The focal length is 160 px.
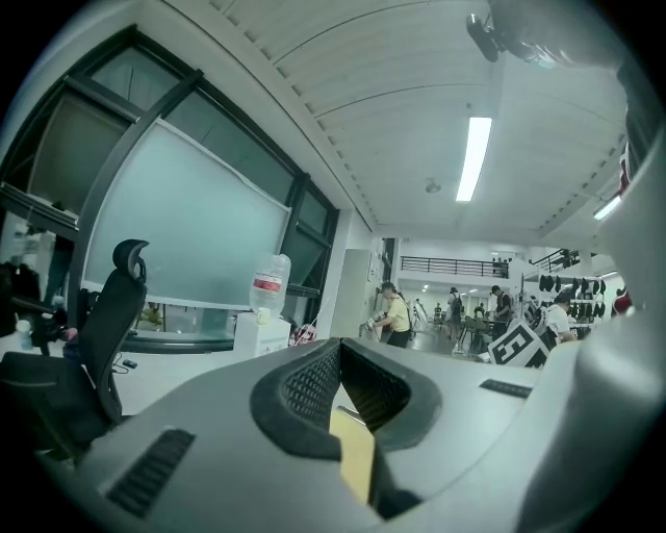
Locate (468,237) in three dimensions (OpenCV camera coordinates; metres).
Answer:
(2.703, -0.563, 2.640)

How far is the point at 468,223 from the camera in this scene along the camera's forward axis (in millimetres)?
2504

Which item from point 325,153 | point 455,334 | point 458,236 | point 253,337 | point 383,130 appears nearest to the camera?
point 253,337

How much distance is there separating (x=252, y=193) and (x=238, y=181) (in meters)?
0.17

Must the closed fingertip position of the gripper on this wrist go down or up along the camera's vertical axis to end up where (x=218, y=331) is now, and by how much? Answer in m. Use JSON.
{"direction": "down", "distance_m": 0.606}

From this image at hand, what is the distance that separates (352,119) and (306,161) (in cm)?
72.5

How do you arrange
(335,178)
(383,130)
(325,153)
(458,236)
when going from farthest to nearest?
1. (458,236)
2. (335,178)
3. (325,153)
4. (383,130)

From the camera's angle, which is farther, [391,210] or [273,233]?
[391,210]

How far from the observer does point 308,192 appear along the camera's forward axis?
2.20 metres

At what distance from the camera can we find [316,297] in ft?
7.86

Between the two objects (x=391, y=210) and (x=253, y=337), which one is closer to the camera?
(x=253, y=337)

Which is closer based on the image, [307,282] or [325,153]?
[325,153]

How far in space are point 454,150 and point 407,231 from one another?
2028 mm

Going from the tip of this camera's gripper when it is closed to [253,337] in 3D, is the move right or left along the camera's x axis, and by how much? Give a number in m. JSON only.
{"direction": "left", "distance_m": 0.538}

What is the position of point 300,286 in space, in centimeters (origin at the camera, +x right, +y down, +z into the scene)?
(-47.8, 28.6, 207.0)

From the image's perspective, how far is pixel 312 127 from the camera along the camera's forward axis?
1.40m

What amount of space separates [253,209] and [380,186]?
6.227 ft

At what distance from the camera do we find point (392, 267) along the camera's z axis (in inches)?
259.87

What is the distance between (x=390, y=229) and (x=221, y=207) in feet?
10.52

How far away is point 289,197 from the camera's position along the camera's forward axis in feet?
6.17

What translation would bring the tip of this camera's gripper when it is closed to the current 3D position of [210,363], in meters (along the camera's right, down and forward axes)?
(-1.003, 0.731, 0.829)

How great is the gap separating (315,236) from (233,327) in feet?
5.01

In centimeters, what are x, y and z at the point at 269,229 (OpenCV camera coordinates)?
(-72.9, -39.2, 162.1)

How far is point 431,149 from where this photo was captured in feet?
4.66

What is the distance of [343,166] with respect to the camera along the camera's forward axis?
2020mm

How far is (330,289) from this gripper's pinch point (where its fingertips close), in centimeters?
230.8

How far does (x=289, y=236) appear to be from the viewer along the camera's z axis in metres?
1.76
